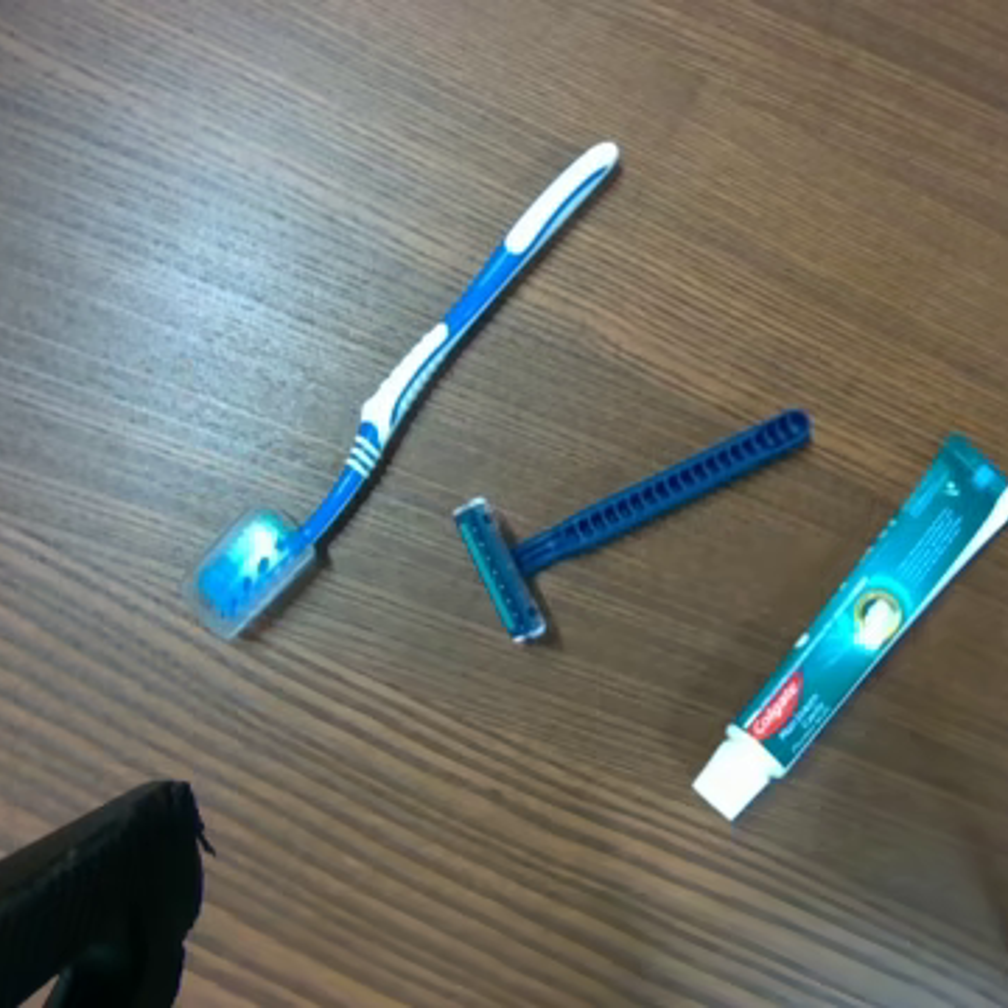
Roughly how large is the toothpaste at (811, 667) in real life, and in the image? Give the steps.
Actual span ≈ 14.2 cm
Endpoints: (701, 791), (992, 466)
Span in pixels = √((992 − 701)² + (791 − 466)²) = 436 px
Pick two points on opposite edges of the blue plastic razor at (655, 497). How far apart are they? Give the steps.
Actual span ≈ 11.2 cm
Endpoints: (481, 580), (808, 425)
Span in pixels = √((808 − 481)² + (580 − 425)²) = 362 px
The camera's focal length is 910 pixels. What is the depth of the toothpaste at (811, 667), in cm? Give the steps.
Depth = focal length × actual span ÷ span in pixels = 910 × 14.2 ÷ 436 = 29.6 cm
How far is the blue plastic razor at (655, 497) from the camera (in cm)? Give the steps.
Depth = focal length × actual span ÷ span in pixels = 910 × 11.2 ÷ 362 = 28.2 cm
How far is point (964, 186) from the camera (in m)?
0.312
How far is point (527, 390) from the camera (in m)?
0.285
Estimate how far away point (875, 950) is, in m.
0.290
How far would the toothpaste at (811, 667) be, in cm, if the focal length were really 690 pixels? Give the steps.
Depth = focal length × actual span ÷ span in pixels = 690 × 14.2 ÷ 436 = 22.5 cm
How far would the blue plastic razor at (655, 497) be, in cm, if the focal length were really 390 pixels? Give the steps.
Depth = focal length × actual span ÷ span in pixels = 390 × 11.2 ÷ 362 = 12.1 cm
